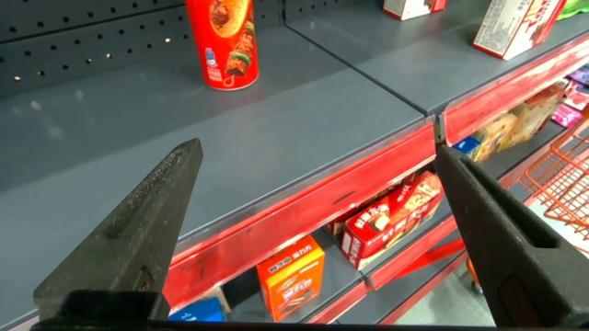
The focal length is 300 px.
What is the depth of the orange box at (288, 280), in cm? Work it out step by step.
Real size ≈ 11.5 cm
Opposite edges: (263, 295), (324, 259)
Size in the image = √((324 - 263)² + (295 - 259)²) = 71 px
Depth = focal length · real size / size in the image = 300 · 11.5 / 71 = 48.6 cm
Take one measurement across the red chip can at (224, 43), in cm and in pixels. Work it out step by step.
Real size ≈ 6.2 cm
Opposite edges: (197, 46), (254, 41)
Size in the image = √((254 - 197)² + (46 - 41)²) = 57 px
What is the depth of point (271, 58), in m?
0.407
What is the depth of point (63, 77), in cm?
36.7
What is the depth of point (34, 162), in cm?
27.8
